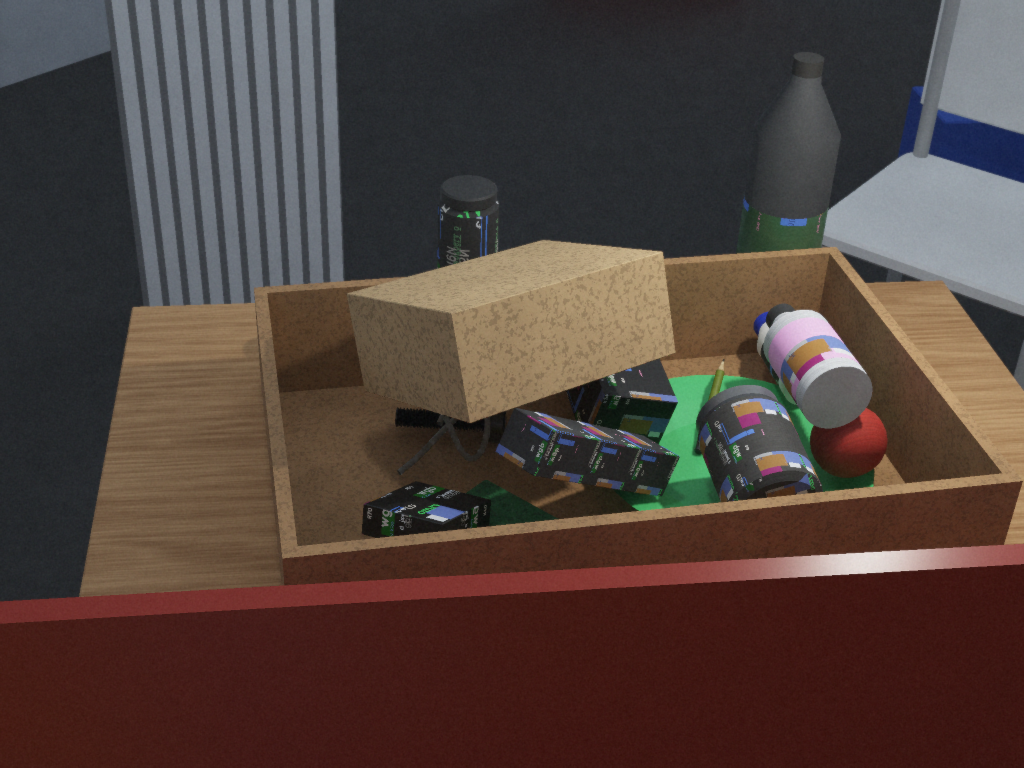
Question: Is the box at [512, 326] less than 2 ft out from the lens? Reply YES or NO.
Answer: NO

Question: For point [580, 149] and point [841, 328], how much farther from the camera is the first?
Answer: 7.4 ft

Question: In this picture, how far from the camera is the bottle at [815, 367]?
Answer: 4.1 ft

Question: Need the closer of point [746, 353] and point [666, 519] to the camera.
Answer: Point [666, 519]

